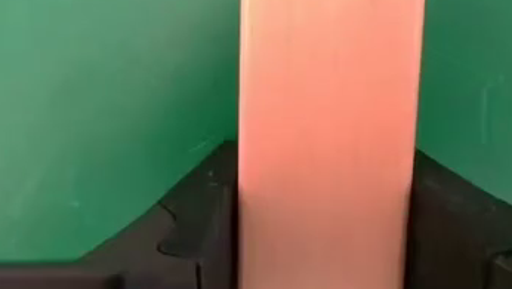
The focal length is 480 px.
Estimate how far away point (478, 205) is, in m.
0.072
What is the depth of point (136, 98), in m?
0.103
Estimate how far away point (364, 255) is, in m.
0.082
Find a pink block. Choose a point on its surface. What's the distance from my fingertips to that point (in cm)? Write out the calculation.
Where the fingertips would meet: at (307, 166), depth ≈ 11.0 cm
Pink block: at (333, 6), depth ≈ 7.6 cm
Ahead = object depth − fingertip depth = 7.6 − 11.0 = -3.4 cm
Right of the fingertips ≈ 0.1 cm
Down from the fingertips ≈ -3.1 cm
Distance = √(ahead² + right² + down²) = √((-3.4)² + 0.1² + (-3.1)²) = 4.6 cm
